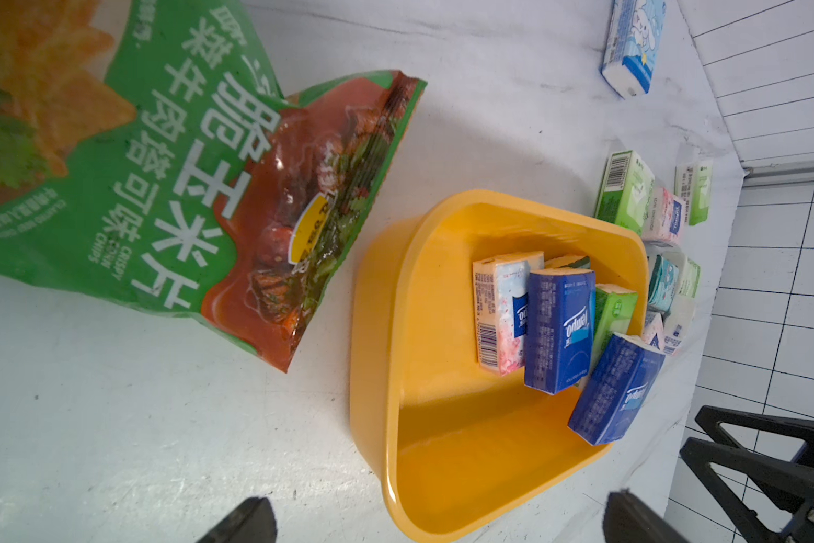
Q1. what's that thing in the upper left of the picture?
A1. a bag of corn chips

Q2. How far does the TCP still need to travel forward to reach the level of the green snack bag located at (155, 157) (cm)?
A2. ~4.3 centimetres

Q3. To aim at the green snack bag located at (155, 157), must I shift up or down in what my camera sees?
A3. Up

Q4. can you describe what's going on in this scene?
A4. a yellow plastic bin sits on a pale marbled surface with several small packs in blue, green and pink inside it. more small packs lie just outside the bin, and a big shiny packet with chinese writing is nearby. dark gripper parts show at the edges, and there's white tile on the right.

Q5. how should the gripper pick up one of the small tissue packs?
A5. grip it gently across its narrow sides so the soft pack doesn't get crushed.

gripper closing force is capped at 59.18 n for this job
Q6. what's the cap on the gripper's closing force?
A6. the closing force is capped at 59.18 n.

Q7. How far must I translate sideways so my jaws align with the green snack bag located at (155, 157) (cm)?
A7. Left 7.7 centimetres

